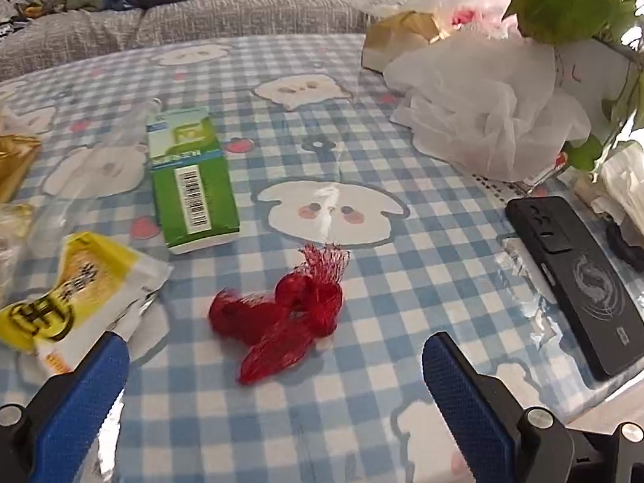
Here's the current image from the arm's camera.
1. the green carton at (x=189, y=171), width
4.7 centimeters
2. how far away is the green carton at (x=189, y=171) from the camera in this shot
22.8 centimeters
